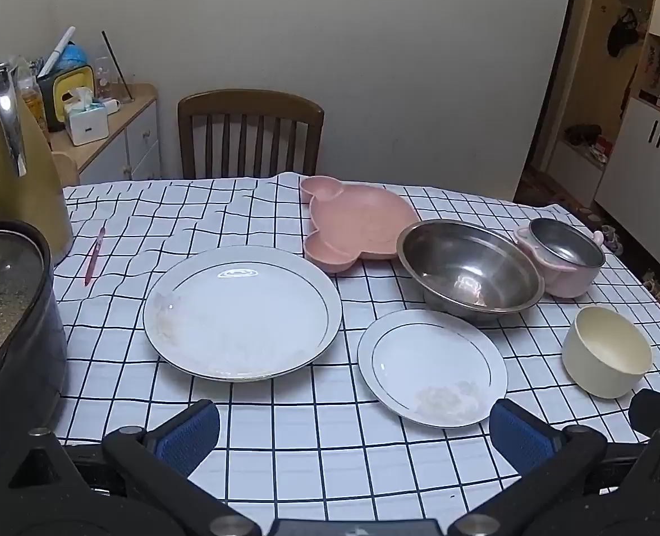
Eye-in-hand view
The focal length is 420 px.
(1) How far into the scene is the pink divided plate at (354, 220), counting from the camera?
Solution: 63.6 cm from the camera.
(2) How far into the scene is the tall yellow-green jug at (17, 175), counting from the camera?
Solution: 38.1 cm from the camera.
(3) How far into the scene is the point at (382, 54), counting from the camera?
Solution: 119.0 cm from the camera.
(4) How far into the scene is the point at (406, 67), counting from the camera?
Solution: 122.1 cm from the camera.
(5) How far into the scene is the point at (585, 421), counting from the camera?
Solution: 37.0 cm from the camera.
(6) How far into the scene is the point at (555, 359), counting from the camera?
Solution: 44.5 cm from the camera.
